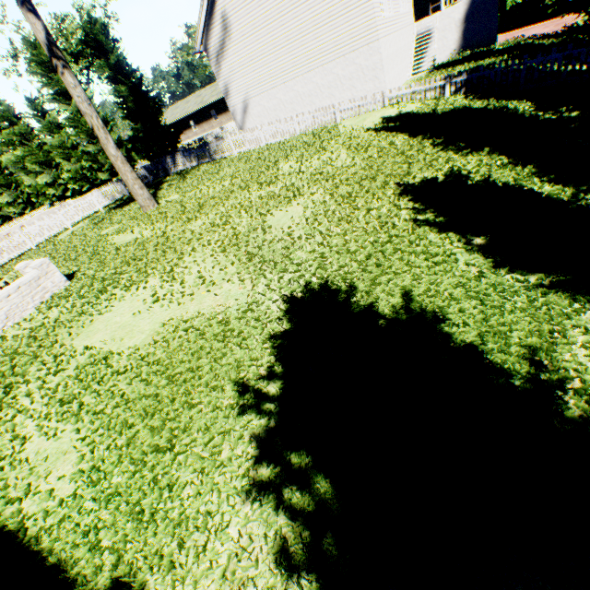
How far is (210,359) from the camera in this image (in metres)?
4.76

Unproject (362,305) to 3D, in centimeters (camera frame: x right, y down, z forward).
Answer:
(112, 18, 488)

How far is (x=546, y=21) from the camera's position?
26.7 m

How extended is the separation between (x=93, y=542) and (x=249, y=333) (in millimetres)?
3043

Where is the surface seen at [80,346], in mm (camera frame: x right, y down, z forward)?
(-4479, 1069, 6164)

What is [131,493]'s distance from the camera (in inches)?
133

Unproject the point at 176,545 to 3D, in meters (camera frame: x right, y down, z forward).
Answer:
(-1.17, 2.47, 2.91)

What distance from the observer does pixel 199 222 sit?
10180 mm

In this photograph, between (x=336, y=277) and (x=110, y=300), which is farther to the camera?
(x=110, y=300)

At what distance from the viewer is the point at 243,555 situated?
273 cm

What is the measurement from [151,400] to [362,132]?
1295 centimetres

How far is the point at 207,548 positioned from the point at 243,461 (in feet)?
2.61

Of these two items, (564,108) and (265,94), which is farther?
(265,94)

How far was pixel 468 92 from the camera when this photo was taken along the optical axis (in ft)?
40.8

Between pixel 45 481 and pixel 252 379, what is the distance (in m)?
2.90

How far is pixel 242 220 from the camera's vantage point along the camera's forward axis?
8.93 metres

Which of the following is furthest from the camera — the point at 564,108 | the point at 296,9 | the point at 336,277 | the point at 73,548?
the point at 296,9

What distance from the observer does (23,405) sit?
5113mm

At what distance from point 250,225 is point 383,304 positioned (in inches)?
200

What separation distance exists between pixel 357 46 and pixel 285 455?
18.9 meters

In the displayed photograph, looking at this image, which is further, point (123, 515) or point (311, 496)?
point (123, 515)

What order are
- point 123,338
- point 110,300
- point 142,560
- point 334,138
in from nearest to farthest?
point 142,560 → point 123,338 → point 110,300 → point 334,138

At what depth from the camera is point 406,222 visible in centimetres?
638
